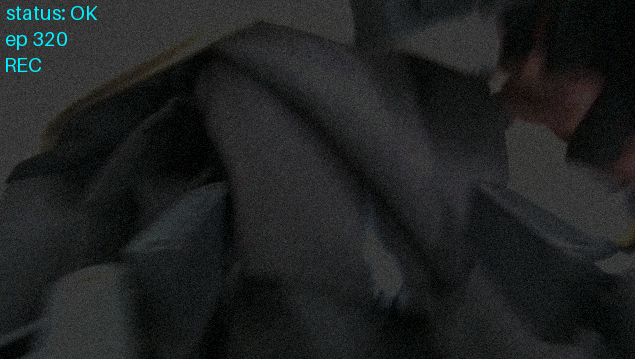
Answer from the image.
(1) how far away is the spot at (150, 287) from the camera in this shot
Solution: About 65 millimetres
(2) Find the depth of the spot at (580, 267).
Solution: About 65 millimetres
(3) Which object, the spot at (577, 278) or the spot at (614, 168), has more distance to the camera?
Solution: The spot at (614, 168)
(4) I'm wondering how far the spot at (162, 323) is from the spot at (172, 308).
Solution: About 3 millimetres
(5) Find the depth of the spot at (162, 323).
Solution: About 66 millimetres
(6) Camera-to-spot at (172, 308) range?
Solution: About 66 millimetres
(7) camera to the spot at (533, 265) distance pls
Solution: About 74 millimetres
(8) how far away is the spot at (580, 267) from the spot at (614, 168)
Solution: About 127 millimetres
